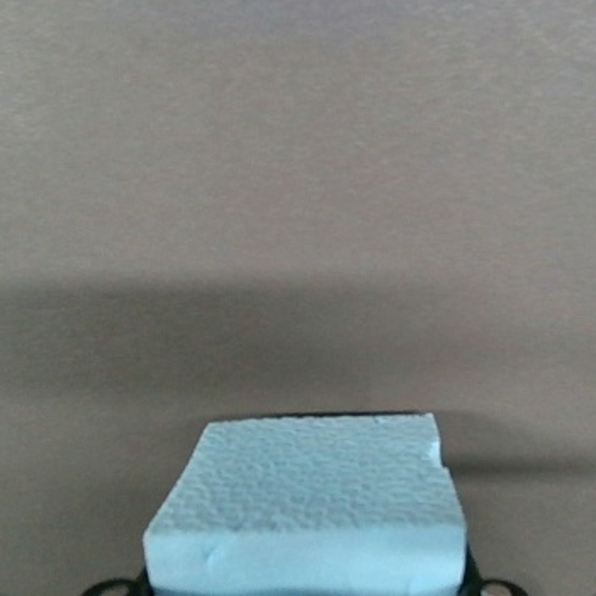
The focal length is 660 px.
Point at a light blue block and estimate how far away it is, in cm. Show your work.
Position in the image: (304, 544)
Endpoints: (146, 566), (462, 566)
Span in pixels = 462 − 146 = 316 px
Actual span ≈ 5.8 cm
Depth = focal length × actual span / span in pixels = 660 × 5.8 / 316 = 12.1 cm
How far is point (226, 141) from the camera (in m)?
0.168
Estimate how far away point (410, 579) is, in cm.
12.2
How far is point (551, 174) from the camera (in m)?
0.167
